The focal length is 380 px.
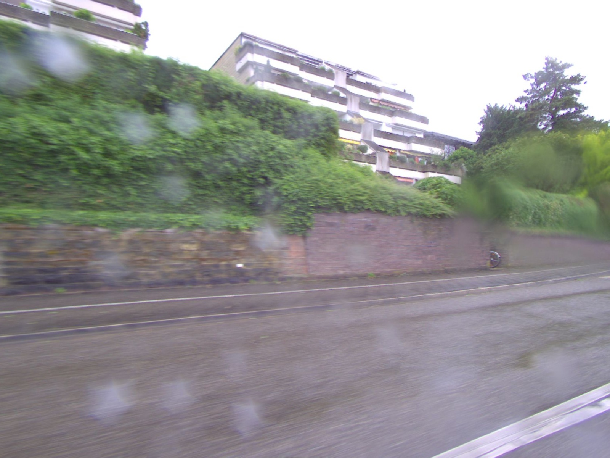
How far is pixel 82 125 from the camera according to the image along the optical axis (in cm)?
836

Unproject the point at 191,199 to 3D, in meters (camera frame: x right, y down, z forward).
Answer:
(-2.99, -0.74, 9.78)

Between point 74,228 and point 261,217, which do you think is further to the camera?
point 261,217

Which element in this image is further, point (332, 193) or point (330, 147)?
point (330, 147)

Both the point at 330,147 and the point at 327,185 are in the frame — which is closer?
the point at 327,185

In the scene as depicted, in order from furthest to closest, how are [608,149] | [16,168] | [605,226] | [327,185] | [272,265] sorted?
[608,149], [605,226], [327,185], [272,265], [16,168]

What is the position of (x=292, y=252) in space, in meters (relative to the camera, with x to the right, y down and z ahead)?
(-0.35, 0.64, 10.54)

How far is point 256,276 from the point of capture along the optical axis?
9824mm

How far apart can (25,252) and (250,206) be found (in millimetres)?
5354

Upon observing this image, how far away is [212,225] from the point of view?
936 centimetres

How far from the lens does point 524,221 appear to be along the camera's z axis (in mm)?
18106

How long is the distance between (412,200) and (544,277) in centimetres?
488

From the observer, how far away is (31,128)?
7.72 m

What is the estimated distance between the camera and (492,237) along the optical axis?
17450 millimetres

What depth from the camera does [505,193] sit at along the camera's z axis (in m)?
17.0

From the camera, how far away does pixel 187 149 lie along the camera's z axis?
377 inches

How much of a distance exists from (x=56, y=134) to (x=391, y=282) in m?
8.58

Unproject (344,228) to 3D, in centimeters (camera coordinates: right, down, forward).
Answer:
(118, -3, 1152)

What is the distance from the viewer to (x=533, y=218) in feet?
61.8

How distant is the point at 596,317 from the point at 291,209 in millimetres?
6953

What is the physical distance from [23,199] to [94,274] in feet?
7.27

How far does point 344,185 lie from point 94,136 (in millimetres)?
6672

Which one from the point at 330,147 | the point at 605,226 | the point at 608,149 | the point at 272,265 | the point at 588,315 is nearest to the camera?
the point at 588,315
